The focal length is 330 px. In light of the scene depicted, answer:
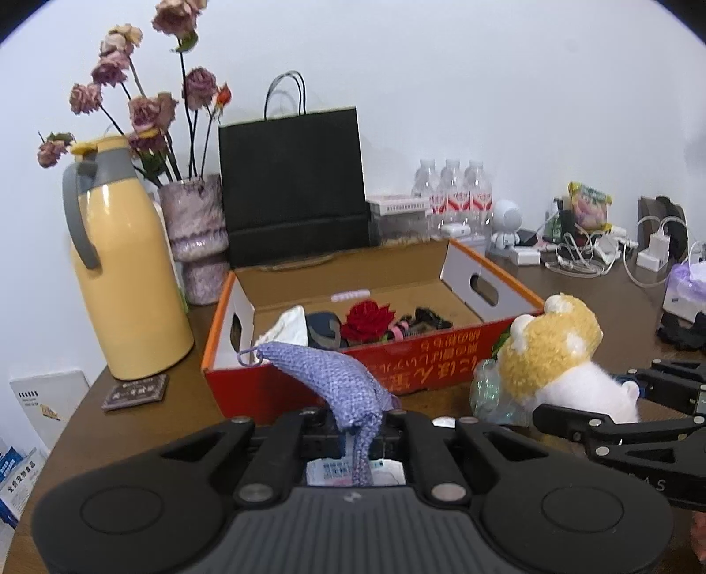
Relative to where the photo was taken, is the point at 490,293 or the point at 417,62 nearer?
the point at 490,293

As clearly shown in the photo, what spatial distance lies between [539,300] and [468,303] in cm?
14.3

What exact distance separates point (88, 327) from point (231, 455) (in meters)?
0.86

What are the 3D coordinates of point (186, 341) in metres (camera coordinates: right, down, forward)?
(-0.230, 0.030, 0.411)

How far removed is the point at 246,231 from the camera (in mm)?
546

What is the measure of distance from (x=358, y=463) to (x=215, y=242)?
529mm

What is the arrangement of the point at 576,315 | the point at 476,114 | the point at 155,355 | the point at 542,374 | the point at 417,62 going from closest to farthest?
the point at 542,374, the point at 576,315, the point at 155,355, the point at 417,62, the point at 476,114

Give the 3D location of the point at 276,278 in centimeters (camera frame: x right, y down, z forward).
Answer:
(-10.8, -5.6, 44.8)

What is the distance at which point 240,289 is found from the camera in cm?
43.2

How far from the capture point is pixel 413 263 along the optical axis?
1.577 feet

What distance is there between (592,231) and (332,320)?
84.6cm

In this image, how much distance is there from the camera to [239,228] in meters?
0.54

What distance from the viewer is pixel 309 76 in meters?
0.53

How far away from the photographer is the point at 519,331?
0.629 ft

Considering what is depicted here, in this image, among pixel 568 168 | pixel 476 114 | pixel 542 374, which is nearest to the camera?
pixel 542 374

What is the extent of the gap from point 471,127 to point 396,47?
257 millimetres

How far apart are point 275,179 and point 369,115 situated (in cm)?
26.0

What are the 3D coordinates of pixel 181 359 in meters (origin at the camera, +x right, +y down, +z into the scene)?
(-0.233, 0.055, 0.400)

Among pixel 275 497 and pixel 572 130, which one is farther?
pixel 572 130

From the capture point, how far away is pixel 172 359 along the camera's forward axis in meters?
0.38

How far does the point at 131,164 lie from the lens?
1.037 feet

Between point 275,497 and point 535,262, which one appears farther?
point 535,262

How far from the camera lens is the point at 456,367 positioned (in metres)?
0.29
